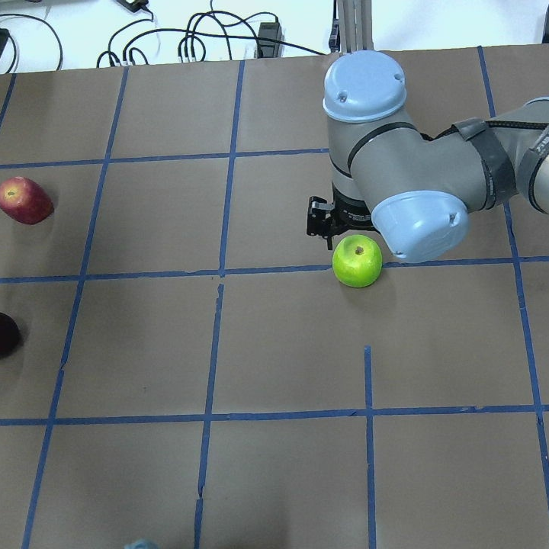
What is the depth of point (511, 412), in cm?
77.3
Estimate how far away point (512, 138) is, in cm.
46.6
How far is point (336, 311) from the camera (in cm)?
85.6
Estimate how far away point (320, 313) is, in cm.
85.7
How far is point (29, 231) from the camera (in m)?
0.949
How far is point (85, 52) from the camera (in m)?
1.234
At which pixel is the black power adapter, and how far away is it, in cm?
(272, 30), 119.7 cm
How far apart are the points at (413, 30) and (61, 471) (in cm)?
110.1
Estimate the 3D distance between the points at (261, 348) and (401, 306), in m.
0.231
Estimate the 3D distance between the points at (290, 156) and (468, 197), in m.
0.585
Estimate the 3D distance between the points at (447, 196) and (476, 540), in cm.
50.0
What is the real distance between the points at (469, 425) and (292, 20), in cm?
97.8
